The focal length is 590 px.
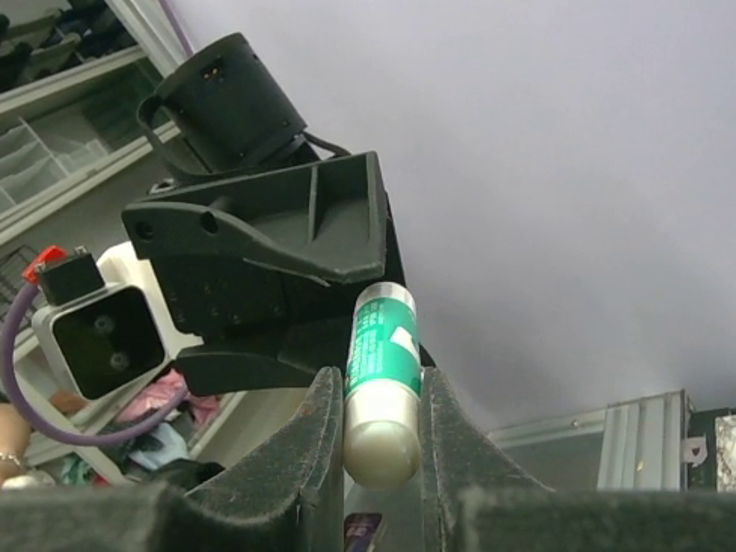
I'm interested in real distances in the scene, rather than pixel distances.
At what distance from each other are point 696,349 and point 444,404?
610 millimetres

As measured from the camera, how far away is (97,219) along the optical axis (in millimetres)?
2322

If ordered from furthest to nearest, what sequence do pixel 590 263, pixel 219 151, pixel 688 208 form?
pixel 590 263 → pixel 688 208 → pixel 219 151

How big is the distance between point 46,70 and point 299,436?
2986mm

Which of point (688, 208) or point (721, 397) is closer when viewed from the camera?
point (688, 208)

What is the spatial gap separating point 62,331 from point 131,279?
3.6cm

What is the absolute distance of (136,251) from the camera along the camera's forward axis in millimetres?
239

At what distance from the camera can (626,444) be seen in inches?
25.21

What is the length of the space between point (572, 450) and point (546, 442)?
0.042m

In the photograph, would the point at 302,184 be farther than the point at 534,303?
No

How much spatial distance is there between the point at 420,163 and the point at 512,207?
0.351 ft

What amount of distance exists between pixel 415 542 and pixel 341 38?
0.584 m

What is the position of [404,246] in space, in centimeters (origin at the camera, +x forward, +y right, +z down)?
(69.6, 4.4, -3.4)

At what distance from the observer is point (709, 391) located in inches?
25.03

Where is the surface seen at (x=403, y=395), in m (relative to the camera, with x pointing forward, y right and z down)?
(0.126, 0.008, 0.026)

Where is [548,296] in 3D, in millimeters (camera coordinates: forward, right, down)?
(655, 204, 23)

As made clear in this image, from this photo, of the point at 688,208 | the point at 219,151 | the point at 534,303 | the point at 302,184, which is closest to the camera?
the point at 302,184

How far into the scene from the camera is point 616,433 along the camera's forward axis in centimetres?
66.3

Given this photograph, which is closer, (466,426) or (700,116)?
(466,426)

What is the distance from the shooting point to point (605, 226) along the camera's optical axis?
1.909ft

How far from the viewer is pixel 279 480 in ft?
0.262

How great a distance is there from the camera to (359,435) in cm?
11.7

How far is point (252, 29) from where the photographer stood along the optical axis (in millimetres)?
618
